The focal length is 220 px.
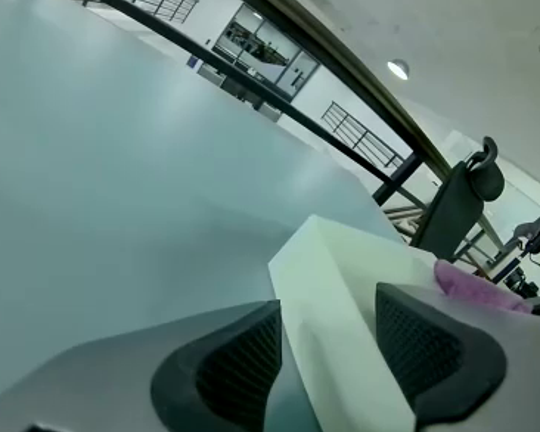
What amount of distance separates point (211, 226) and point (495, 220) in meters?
4.946

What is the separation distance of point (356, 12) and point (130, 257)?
602.6 cm

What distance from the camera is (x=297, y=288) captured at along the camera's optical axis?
0.141 metres

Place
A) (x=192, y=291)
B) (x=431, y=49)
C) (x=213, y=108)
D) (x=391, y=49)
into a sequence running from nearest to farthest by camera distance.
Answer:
(x=192, y=291)
(x=213, y=108)
(x=431, y=49)
(x=391, y=49)

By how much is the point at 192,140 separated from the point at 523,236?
1.792 meters

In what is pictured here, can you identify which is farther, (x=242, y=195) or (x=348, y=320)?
(x=242, y=195)

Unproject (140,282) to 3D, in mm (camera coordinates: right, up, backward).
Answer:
(-77, -40, -131)

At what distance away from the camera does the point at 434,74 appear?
3.240 m

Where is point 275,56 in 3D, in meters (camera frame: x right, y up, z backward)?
(-0.073, 4.699, -5.699)

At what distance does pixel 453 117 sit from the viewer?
3.178 m

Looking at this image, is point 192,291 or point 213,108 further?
point 213,108

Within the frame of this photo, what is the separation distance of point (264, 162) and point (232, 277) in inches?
7.91

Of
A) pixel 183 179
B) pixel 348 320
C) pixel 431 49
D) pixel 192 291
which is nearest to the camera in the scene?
pixel 348 320

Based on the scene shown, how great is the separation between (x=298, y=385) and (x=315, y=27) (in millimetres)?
636

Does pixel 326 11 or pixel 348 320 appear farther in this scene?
pixel 326 11

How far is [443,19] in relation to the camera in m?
2.067

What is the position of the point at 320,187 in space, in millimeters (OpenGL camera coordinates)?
(89, 49, -387)

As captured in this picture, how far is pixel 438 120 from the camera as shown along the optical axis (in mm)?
3586

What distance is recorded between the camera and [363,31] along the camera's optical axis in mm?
3928

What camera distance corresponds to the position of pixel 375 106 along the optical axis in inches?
22.81

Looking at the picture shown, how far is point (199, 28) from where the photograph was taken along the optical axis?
15.416ft

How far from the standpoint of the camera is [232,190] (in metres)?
0.243

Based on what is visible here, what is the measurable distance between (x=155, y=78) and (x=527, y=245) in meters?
1.934
